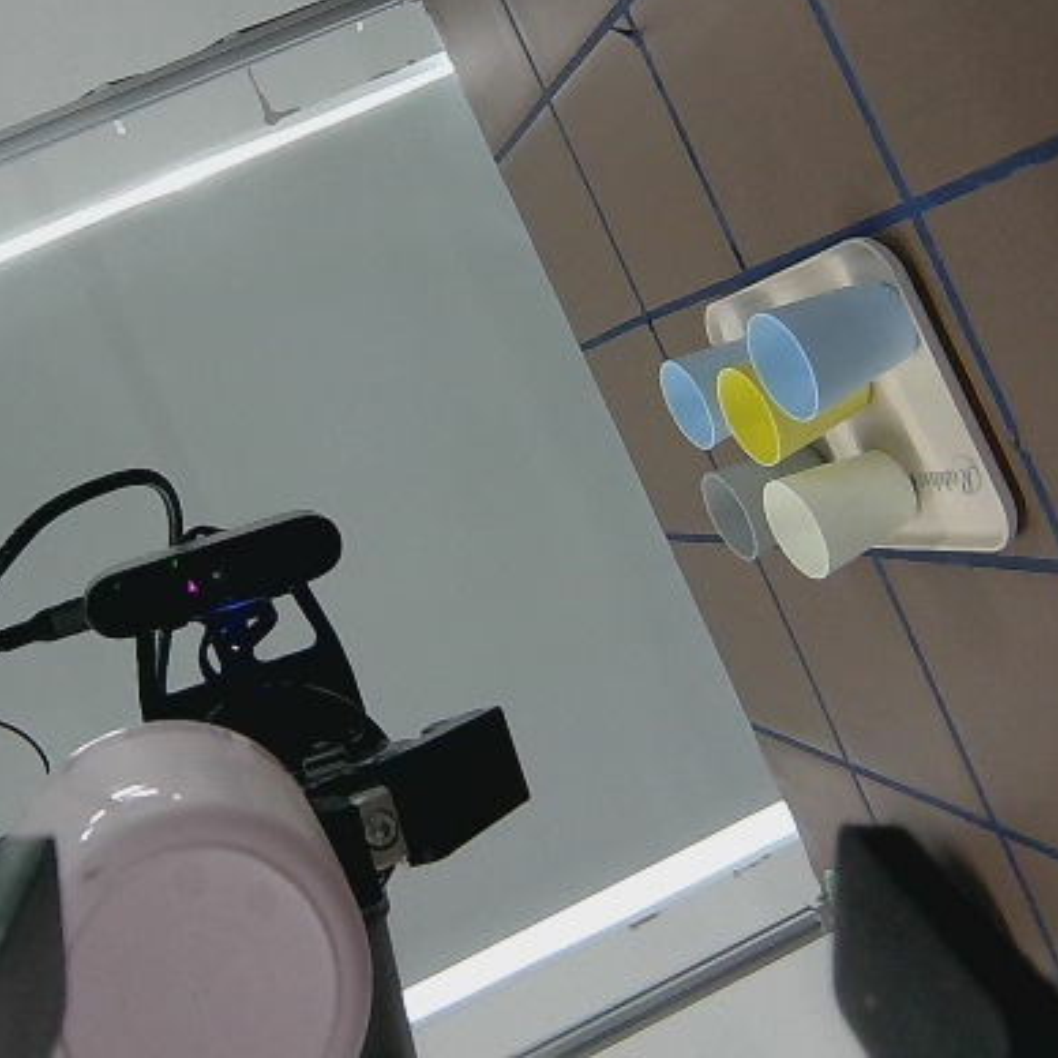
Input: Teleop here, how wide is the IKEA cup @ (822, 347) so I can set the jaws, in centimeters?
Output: 6.5 cm.
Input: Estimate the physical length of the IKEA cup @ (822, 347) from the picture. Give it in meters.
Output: 0.102 m.
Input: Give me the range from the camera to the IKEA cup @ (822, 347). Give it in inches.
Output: 31.0 in.
